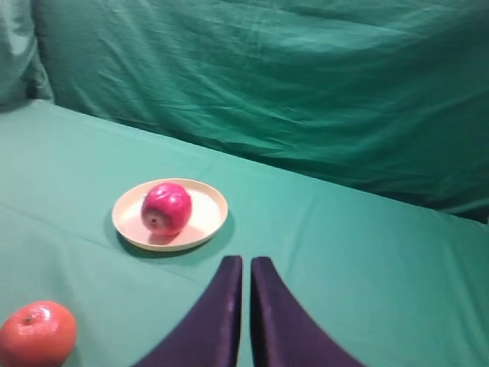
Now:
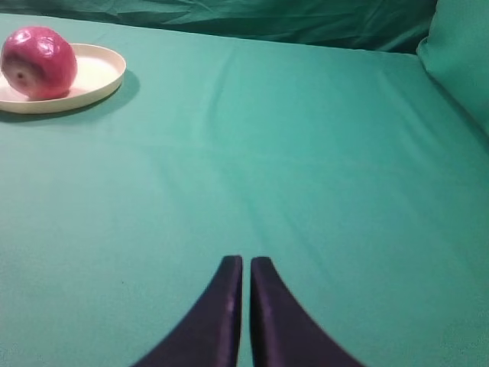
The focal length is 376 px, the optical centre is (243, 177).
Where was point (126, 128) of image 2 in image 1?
hidden
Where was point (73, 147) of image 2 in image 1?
[182, 289]
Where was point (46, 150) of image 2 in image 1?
[164, 287]
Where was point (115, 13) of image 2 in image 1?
[224, 141]
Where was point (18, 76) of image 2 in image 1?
[152, 220]
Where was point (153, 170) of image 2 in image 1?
hidden
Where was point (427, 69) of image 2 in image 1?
out of view
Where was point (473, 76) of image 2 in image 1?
out of view
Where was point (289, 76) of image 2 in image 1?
[362, 234]
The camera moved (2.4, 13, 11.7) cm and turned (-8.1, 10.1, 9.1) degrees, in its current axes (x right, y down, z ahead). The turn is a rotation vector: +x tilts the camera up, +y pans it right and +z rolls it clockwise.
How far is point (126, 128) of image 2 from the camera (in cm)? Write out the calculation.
Same point in image 1: hidden, so can't triangulate
Estimated depth ≈ 43.2 cm
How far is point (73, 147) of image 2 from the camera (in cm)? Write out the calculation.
Same point in image 1: (182, 289)
Lens distortion: small
With the camera's turn undone = (182, 289) rotated by (8.1, -10.1, -9.1) degrees = (130, 250)
Parallax in y = 250 - 147 = 103 px
Pixels from centre = 250 - 177 = 73 px
Depth = (focal length · move down - pixels from centre · move ahead) / parallax = (376 · 13 - 73 · 11.7) / 103 = (4888 - 854.1) / 103 = 4033.9 / 103 = 39.2 cm
